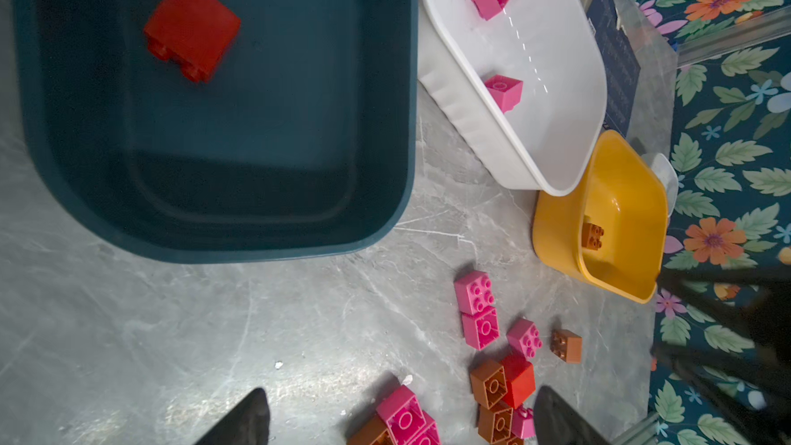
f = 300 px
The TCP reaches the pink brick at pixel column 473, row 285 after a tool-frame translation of 63 mm right, 86 mm down and 176 mm forward.
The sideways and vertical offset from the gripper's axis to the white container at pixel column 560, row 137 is 172 mm right and 26 mm up.
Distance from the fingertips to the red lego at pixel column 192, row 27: 208 mm.
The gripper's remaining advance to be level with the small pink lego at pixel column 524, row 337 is 193 mm.
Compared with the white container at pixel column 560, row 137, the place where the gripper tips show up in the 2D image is lower.
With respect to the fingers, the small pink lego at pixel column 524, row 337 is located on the right.
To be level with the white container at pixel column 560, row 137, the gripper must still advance 285 mm.
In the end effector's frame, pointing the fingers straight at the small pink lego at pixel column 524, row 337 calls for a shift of 133 mm right and 169 mm down.
